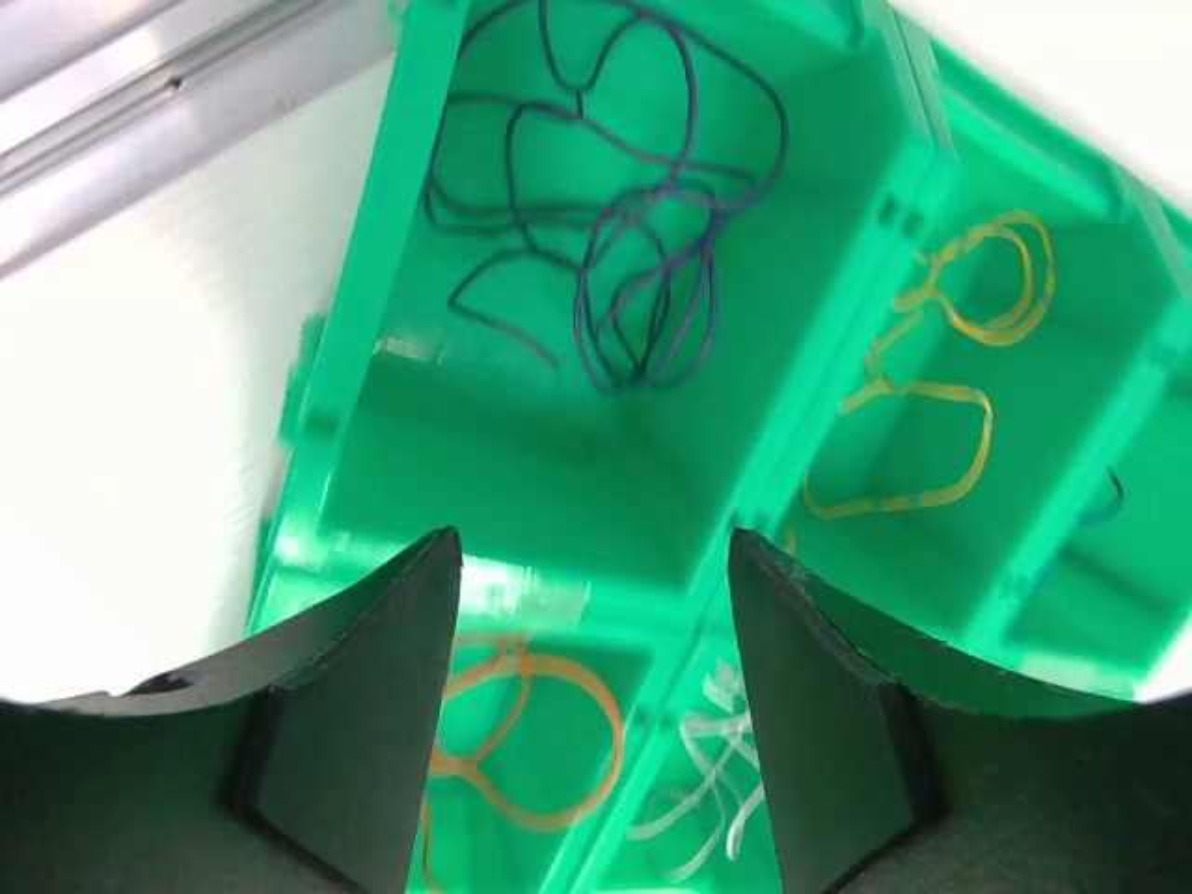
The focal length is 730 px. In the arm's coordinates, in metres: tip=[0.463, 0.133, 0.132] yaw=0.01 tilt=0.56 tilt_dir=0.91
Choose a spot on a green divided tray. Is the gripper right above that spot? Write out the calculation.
Green divided tray: pixel (429, 423)
Where the gripper would land: (477, 379)
Error right in the picture ≈ -0.016 m
Error up in the picture ≈ -0.013 m
Picture right, in the arm's axes = (cos(yaw), sin(yaw)) = (cos(0.01), sin(0.01)) = (1.000, 0.010)
Picture up, in the arm's axes = (-sin(yaw), cos(yaw)) = (-0.010, 1.000)
Move = error right × picture right + error up × picture up = -0.016 × (1.000, 0.010) + (-0.013) × (-0.010, 1.000) = (-0.016, -0.013) m
Target = tip + move = (0.463, 0.133) + (-0.016, -0.013) = (0.447, 0.120) m
Distance to move = √((-0.016)² + (-0.013)²) = 0.021 m
Lined up (within 0.02 m)? 0.021 ≥ 0.02, so no
